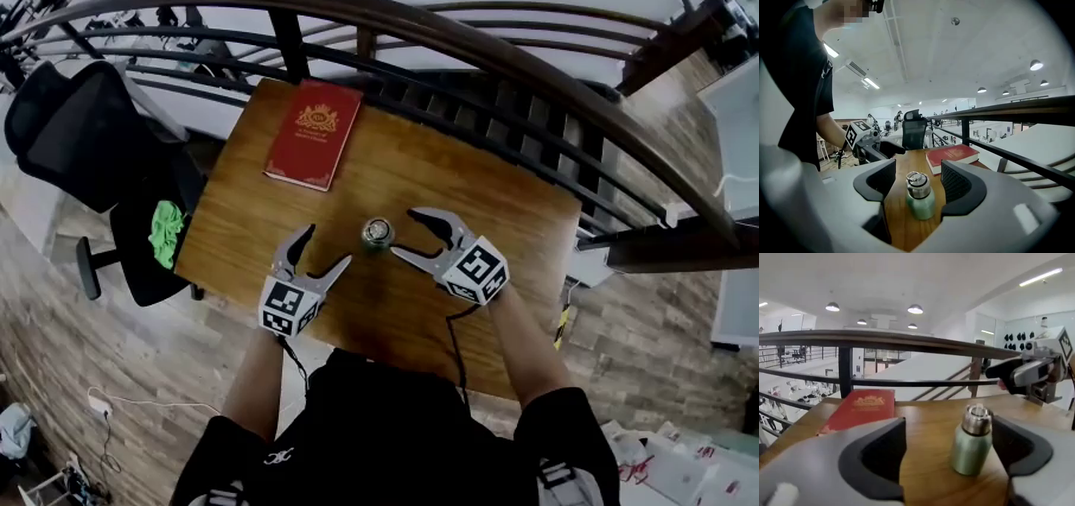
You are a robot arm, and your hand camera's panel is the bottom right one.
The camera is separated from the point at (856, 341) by 0.470 m.
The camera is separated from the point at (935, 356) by 2.052 m.
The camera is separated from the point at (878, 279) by 2.870 m.
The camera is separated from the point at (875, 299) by 3.965 m.
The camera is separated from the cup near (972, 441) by 0.147 m.
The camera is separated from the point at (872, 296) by 3.765 m.
